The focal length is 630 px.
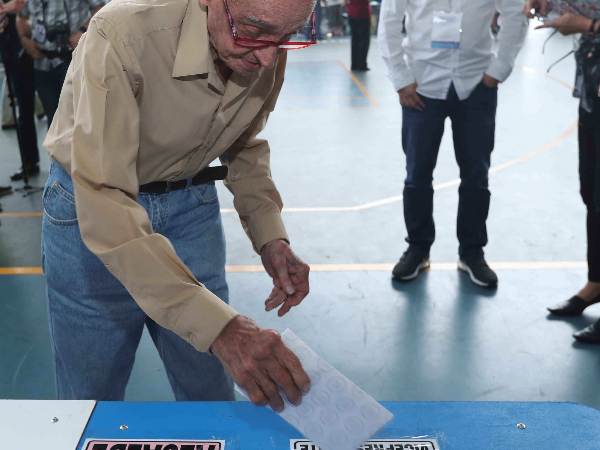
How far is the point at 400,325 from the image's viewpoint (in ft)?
9.92

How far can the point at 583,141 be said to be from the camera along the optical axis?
2.95 m

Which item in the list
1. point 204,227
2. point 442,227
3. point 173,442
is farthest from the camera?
point 442,227

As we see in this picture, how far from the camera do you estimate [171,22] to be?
1189 millimetres

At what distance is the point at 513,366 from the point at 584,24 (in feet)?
4.63

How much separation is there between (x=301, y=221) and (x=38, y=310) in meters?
1.86

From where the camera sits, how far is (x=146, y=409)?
1.08 meters

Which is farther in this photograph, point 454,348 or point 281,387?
point 454,348

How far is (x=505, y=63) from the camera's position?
324 centimetres

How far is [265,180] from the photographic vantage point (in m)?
1.61

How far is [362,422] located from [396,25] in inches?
109

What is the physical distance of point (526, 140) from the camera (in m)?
6.36

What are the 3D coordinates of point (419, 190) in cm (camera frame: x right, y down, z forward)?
(62, -18, 344)

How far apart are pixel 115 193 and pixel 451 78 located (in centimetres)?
247

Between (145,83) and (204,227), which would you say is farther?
(204,227)

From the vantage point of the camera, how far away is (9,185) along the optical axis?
16.3 feet

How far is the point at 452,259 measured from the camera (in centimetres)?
379

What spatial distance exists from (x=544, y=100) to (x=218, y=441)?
8.04 metres

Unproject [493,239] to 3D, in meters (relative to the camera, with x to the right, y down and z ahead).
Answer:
(1.17, 0.08, 4.07)

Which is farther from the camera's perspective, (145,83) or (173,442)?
(145,83)

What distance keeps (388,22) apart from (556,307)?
1.64 m

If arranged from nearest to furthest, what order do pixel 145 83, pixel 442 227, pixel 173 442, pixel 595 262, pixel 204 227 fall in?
1. pixel 173 442
2. pixel 145 83
3. pixel 204 227
4. pixel 595 262
5. pixel 442 227

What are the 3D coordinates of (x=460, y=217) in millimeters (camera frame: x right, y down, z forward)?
(842, -40, 3501)
